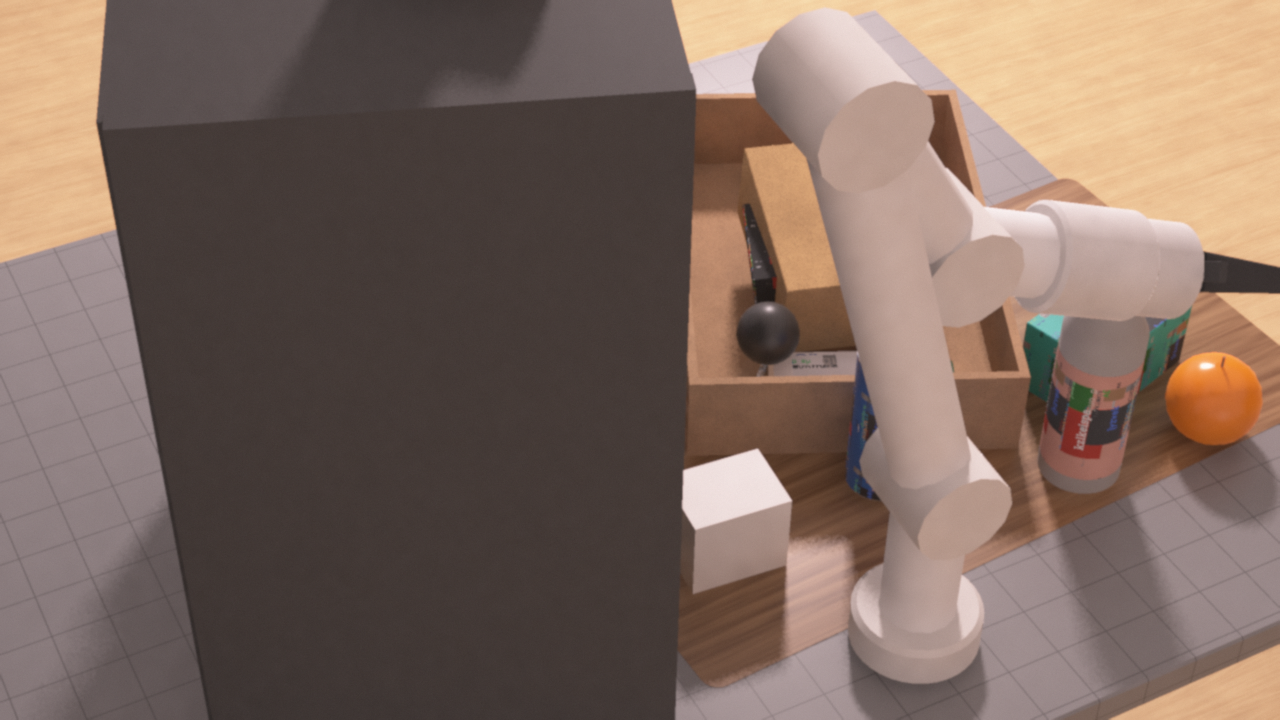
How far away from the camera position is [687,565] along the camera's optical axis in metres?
1.603

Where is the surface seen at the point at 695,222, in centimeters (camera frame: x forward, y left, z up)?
(192.9, -4.9, 12.0)

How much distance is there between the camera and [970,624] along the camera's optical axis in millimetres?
1543

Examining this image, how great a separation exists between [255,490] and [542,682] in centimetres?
25.4

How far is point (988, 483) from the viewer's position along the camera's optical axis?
4.709 ft

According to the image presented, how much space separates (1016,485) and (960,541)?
24.6cm

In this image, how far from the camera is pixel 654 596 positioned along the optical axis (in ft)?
4.510

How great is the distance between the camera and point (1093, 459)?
5.462 feet

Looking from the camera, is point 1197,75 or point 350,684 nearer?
point 350,684

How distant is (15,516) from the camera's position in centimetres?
166.0

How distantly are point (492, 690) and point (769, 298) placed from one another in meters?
0.476

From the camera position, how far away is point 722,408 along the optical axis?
168.4 cm

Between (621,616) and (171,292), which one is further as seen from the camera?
(621,616)

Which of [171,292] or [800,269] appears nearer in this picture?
[171,292]

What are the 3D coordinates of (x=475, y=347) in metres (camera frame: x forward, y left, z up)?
(1.218, 0.091, 0.007)

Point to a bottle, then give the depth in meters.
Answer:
(1091, 401), 1.626 meters

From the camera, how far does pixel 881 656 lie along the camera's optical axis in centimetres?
153.7

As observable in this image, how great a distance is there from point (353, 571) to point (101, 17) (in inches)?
87.36
